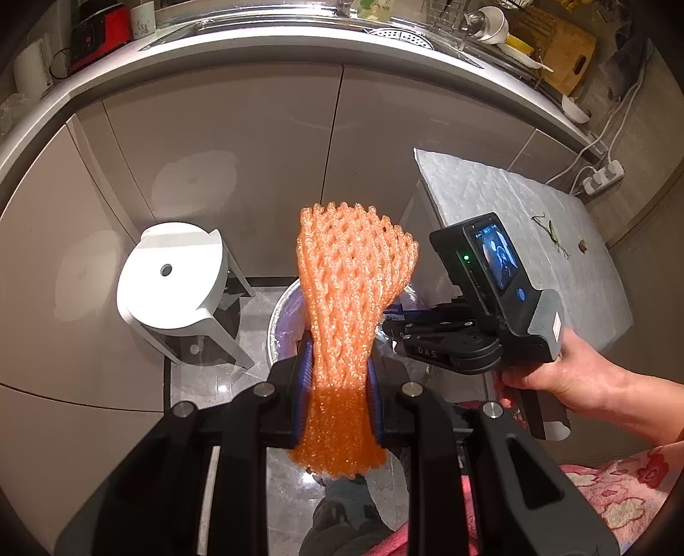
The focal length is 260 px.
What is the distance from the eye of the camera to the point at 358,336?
0.11 m

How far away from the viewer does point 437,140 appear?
0.46 metres

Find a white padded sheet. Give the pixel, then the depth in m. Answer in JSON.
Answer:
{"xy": [535, 240], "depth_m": 0.339}

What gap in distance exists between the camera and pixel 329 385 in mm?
95

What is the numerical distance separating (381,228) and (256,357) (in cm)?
85.9

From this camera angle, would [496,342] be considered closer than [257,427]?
No

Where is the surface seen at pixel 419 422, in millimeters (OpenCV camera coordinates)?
(23, 40, 63)

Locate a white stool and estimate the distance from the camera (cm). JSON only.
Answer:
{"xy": [175, 278], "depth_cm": 51.4}

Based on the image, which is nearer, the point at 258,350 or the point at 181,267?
the point at 181,267

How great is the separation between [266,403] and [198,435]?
24 mm

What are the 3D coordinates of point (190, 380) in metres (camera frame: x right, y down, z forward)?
(-0.529, 0.366, 0.791)

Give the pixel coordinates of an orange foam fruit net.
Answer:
(355,274)

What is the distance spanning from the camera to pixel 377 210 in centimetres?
65.5

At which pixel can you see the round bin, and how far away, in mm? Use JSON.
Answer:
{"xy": [278, 317], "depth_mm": 392}

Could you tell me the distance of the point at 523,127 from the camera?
0.40m

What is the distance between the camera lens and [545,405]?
153 millimetres

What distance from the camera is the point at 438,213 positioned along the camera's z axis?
1.083ft

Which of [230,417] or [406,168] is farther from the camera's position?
[406,168]

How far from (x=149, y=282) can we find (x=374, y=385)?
23.97 inches

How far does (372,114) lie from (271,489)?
108.4 cm

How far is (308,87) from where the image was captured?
13.70 inches
